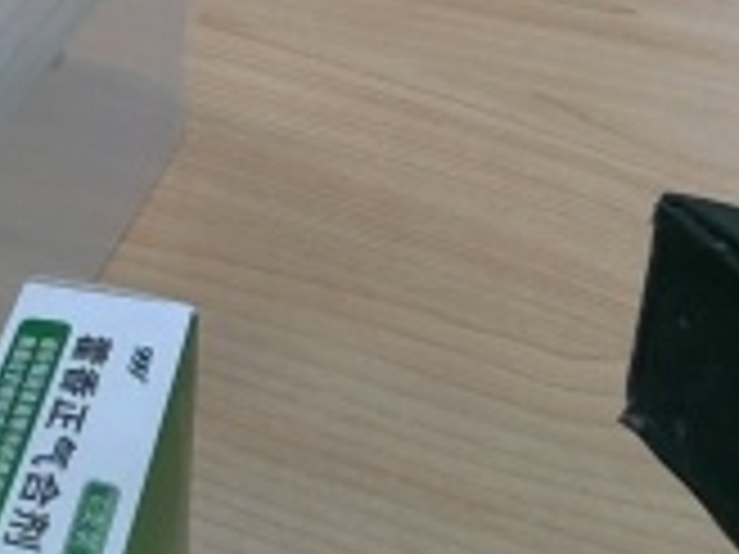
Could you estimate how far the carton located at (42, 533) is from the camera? 121 millimetres.
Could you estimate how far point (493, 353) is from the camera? 264 millimetres.
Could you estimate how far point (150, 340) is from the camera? 141 millimetres.
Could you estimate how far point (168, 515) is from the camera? 160 millimetres.
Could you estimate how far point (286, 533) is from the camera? 226 millimetres.
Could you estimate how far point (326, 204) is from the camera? 288 millimetres.
